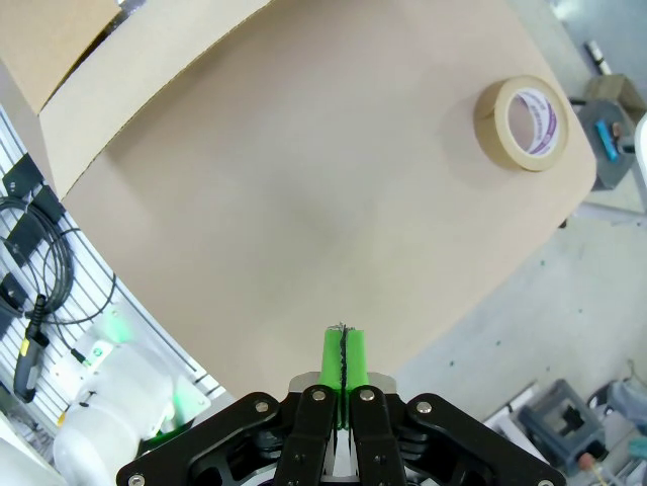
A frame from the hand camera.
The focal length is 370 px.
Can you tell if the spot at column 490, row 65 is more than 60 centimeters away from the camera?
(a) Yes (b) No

(b)

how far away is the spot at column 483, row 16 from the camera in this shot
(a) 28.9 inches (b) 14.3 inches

(b)

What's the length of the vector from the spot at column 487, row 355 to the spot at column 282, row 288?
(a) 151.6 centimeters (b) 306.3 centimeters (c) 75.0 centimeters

(a)

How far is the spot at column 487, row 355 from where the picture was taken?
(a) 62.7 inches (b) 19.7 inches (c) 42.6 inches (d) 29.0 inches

(a)

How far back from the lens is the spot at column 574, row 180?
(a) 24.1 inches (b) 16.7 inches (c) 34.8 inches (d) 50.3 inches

(b)

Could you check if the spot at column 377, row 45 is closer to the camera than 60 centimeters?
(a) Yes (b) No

(a)

